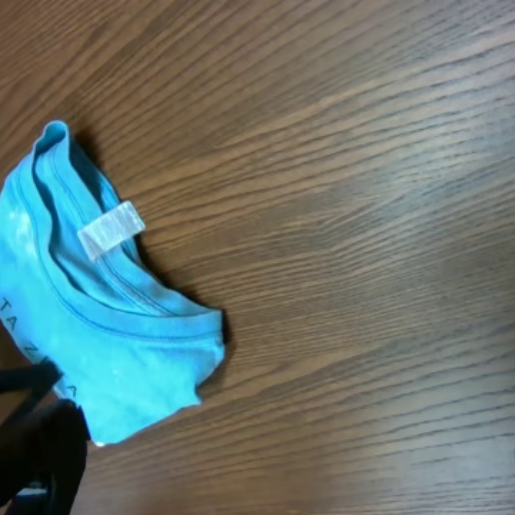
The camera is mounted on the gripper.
Am I, at my fingertips, closer than 7.6 inches to the small white tag seen at [116, 226]? Yes or no?
no
Tell me the along-axis distance from the gripper's tips to the blue cloth seen at [92, 315]. Measure in inches.
8.7 inches more.
What side-to-side motion aligns the claw with the blue cloth seen at [92, 315]? Measure in inches.
6.2 inches left, roughly.
